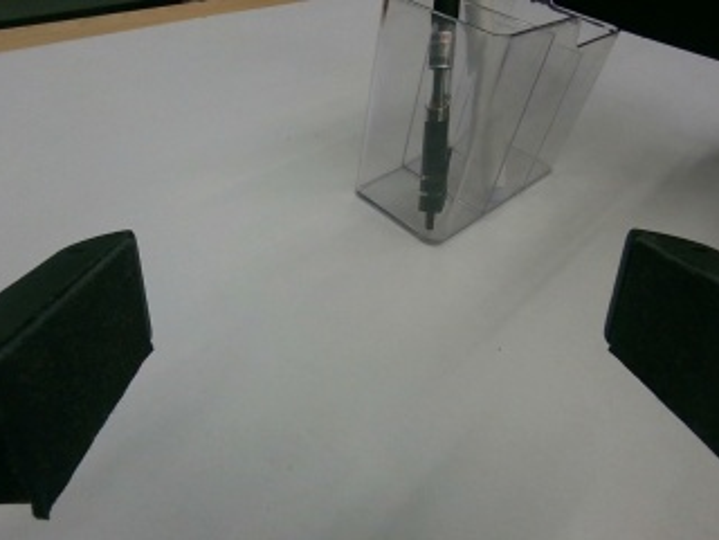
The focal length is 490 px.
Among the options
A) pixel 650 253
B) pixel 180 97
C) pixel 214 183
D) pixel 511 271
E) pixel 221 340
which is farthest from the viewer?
pixel 180 97

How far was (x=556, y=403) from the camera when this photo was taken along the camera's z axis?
187 mm

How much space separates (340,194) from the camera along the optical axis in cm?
27.1

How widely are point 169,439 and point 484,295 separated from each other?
0.476 feet

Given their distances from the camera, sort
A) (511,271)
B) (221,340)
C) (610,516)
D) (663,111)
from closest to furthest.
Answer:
(610,516) → (221,340) → (511,271) → (663,111)

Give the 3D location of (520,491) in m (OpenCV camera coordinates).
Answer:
(0.052, 0.072, 0.160)

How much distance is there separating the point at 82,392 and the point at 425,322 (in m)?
0.16

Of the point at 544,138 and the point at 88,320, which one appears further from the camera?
the point at 544,138

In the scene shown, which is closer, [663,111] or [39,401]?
[39,401]

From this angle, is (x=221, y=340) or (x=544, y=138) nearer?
(x=221, y=340)

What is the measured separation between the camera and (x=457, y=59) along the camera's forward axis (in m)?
0.19

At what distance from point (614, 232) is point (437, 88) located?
0.14 meters

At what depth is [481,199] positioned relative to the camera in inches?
9.88

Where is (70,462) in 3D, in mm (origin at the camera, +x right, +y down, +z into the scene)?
(-38, 25, 62)

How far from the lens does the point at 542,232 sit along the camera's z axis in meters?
0.27

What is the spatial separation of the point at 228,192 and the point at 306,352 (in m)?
0.11

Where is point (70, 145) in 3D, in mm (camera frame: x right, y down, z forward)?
(-166, -72, 272)

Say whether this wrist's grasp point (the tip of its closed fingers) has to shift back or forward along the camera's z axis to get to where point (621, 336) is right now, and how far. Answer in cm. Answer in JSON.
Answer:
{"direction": "back", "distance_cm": 2.4}

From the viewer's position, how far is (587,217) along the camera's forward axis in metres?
0.29

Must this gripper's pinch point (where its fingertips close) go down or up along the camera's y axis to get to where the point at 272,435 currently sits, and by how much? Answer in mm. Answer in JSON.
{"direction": "down", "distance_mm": 49}

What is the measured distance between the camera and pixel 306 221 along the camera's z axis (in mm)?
249

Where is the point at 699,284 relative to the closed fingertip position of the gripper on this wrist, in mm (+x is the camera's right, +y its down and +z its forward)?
(45, -4, -38)

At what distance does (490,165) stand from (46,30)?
42.0cm

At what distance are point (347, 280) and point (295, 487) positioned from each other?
96mm

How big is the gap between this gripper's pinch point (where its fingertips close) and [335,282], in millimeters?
109

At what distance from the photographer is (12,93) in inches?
12.04

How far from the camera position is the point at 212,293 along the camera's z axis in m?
0.20
